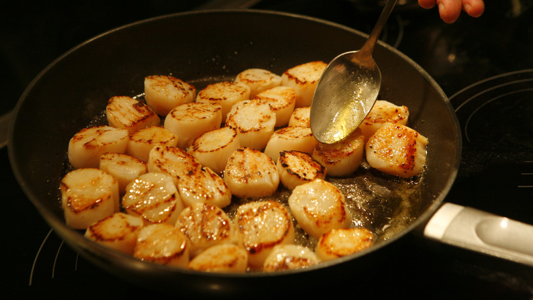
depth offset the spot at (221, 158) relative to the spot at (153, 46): -7.7 cm
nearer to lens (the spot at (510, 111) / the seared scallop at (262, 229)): the seared scallop at (262, 229)
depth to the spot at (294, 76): 45.4 cm
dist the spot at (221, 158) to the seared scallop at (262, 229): 6.7 cm
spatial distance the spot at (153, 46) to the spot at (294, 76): 11.0 cm
